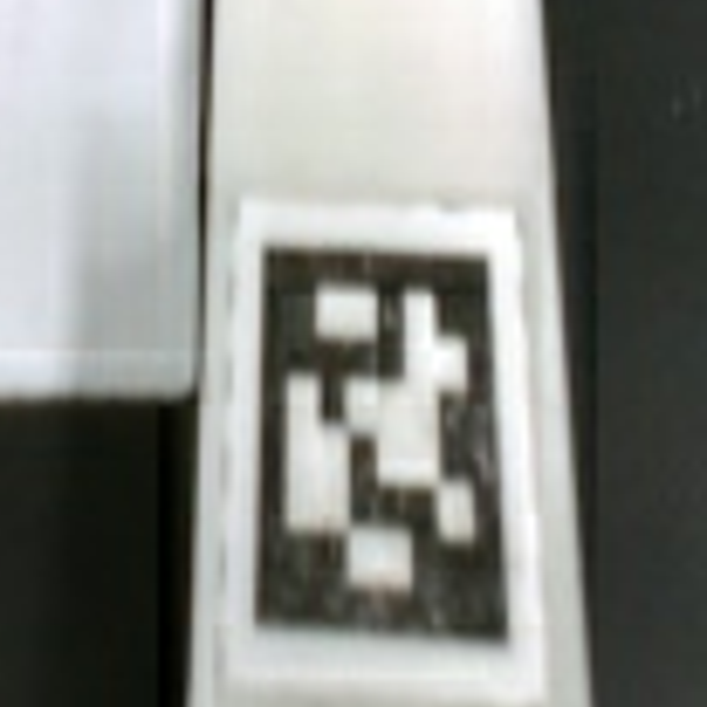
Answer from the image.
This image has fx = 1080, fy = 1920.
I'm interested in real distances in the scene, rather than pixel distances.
The vector from the spot at x=175, y=703 to the spot at x=229, y=477 has a length of 3.2 cm.
The vector from the spot at x=394, y=408 to the spot at x=154, y=669 has a length of 3.8 cm.
The vector from the spot at x=250, y=168 to the spot at x=696, y=209 has a length of 6.1 cm.
From where the picture was taken, the spot at x=154, y=669 is about 11.2 cm away.
The z-distance from the camera to the spot at x=229, y=477 is 8.5 cm.
Out of the spot at x=250, y=168 and the spot at x=696, y=209, the one further from the camera is the spot at x=696, y=209.
